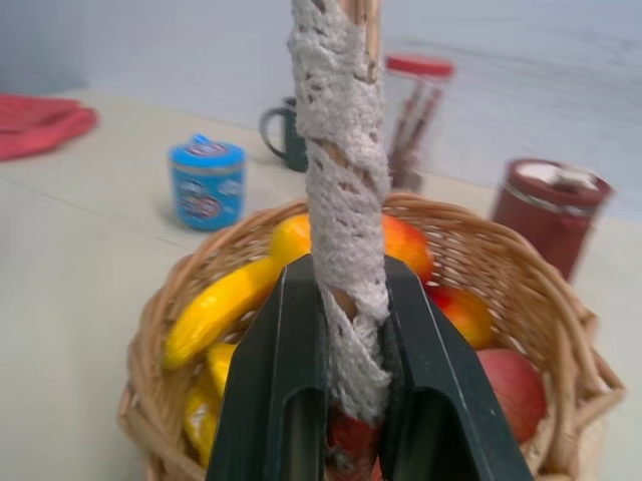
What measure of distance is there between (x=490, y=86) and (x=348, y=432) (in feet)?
1.944

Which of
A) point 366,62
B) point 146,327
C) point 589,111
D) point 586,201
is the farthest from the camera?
point 589,111

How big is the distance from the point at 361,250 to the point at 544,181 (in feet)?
1.071

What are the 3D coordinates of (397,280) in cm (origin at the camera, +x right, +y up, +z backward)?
(1.5, -0.8, -7.4)

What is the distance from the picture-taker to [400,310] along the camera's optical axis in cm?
6.7

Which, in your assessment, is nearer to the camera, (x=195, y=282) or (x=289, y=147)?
(x=195, y=282)

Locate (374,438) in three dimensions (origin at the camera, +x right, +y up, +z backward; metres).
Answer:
(0.010, -0.033, -0.064)

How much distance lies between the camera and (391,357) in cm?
6.2

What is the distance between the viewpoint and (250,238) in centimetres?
24.9

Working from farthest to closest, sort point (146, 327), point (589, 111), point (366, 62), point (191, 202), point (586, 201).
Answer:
1. point (589, 111)
2. point (191, 202)
3. point (586, 201)
4. point (146, 327)
5. point (366, 62)

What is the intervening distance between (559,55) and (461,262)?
1.341 ft

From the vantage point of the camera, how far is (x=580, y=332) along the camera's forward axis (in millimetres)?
167

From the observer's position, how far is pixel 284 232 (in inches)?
8.48

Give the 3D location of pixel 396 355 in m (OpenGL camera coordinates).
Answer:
(0.012, -0.018, -0.061)

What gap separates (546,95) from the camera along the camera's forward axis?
0.529 m

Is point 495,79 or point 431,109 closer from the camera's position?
point 431,109

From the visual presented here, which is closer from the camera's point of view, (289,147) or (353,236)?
(353,236)

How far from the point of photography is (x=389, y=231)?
244 mm

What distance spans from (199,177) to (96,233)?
0.127 meters

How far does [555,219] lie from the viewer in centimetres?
31.4

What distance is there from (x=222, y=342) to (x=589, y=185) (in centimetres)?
30.4

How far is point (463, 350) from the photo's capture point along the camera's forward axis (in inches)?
2.41

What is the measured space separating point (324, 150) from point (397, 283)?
0.093 feet
